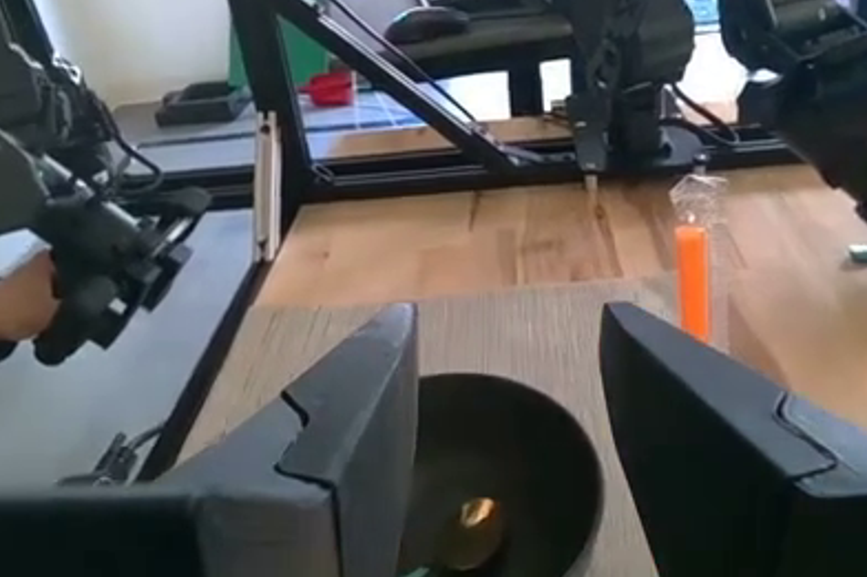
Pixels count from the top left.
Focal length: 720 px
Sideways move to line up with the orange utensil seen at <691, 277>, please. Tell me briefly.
4.9 centimeters to the right or so.
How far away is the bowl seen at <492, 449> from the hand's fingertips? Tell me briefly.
31.2 centimeters.
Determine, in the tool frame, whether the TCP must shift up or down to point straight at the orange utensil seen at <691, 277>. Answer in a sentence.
You'd move down.
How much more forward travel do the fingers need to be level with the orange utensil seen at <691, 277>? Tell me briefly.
About 6.7 centimeters.
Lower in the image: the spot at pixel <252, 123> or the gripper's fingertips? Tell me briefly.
The gripper's fingertips are lower in the image.
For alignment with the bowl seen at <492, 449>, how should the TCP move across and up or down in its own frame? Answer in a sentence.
Go 1.1 centimeters to the right and 21.0 centimeters down.
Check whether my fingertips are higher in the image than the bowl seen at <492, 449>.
Yes.
